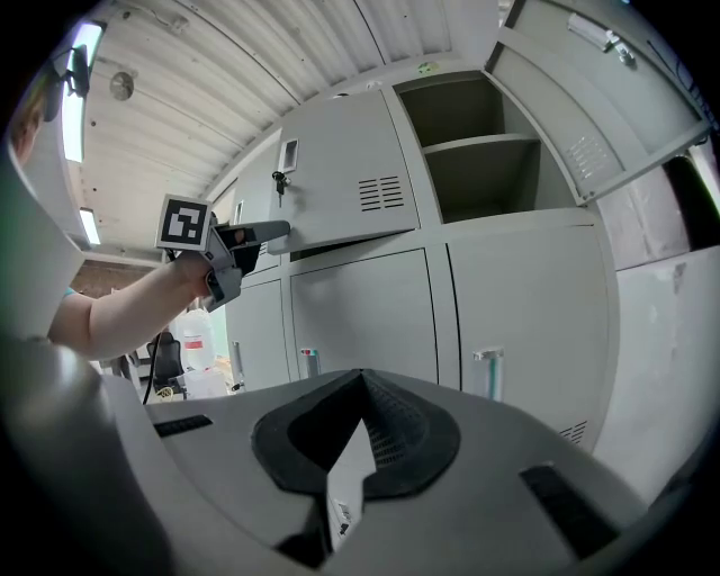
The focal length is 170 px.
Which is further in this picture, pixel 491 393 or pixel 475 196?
pixel 475 196

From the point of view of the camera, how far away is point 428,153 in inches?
11.29

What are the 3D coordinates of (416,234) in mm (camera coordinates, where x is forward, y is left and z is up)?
(237, -81, 76)

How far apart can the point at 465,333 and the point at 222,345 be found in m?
2.699

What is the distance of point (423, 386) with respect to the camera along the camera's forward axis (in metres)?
0.083

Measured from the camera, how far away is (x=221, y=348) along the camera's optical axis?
185.5 cm

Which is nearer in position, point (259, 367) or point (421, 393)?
point (421, 393)

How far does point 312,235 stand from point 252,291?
0.250m

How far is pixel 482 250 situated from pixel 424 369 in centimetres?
18.3

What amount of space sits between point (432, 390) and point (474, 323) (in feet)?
0.534

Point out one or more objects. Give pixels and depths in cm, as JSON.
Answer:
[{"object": "door", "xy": [336, 186], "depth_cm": 27.1}]

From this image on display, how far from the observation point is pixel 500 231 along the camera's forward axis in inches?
7.44

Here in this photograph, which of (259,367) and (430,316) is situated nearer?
(430,316)

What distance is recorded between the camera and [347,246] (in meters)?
0.284

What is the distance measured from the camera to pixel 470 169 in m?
0.326

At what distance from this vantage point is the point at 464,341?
0.200m

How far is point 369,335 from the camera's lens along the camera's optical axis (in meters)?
0.257

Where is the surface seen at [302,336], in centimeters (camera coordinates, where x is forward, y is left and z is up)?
(31.3, 11.6, -9.8)
